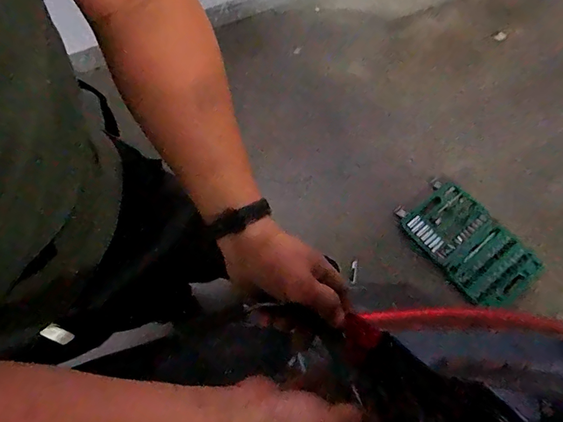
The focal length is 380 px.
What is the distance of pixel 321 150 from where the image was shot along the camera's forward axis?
1.356 metres

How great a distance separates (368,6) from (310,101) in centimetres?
48.6

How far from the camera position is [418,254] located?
1.215 meters

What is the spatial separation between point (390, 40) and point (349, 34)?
0.159m

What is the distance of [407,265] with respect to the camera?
47.81 inches

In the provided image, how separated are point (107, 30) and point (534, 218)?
4.885 feet

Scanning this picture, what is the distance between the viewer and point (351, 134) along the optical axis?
53.71 inches

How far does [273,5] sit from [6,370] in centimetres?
159.7

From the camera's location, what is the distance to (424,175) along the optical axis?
4.257ft

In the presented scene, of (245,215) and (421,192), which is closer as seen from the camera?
(245,215)

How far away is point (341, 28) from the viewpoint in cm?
149.4

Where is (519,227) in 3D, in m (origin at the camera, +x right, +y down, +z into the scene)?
(0.858, 0.059, 1.384)

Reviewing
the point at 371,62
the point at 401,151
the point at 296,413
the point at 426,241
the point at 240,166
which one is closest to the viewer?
the point at 296,413

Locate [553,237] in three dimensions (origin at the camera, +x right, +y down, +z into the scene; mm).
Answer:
(956, 94, 1346)

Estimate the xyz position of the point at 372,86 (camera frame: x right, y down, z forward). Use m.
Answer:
(0.337, -0.463, 1.420)

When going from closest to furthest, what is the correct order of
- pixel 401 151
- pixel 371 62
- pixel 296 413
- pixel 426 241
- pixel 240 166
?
pixel 296 413 → pixel 240 166 → pixel 426 241 → pixel 401 151 → pixel 371 62

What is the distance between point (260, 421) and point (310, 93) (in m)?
1.315

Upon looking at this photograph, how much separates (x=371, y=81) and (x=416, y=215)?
1.784ft

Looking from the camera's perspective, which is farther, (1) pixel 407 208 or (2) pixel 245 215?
(1) pixel 407 208

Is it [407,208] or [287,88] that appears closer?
[407,208]

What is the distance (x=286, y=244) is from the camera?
1.194ft

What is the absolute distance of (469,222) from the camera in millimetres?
1216

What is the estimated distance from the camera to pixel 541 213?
1356mm
